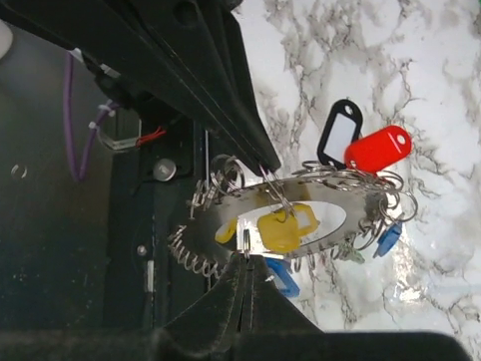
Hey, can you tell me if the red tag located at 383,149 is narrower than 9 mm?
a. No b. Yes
a.
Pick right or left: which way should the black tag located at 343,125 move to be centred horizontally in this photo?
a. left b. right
a.
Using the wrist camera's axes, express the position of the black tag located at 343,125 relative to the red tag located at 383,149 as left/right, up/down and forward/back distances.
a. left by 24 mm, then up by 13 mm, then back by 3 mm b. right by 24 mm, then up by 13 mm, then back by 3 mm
a.
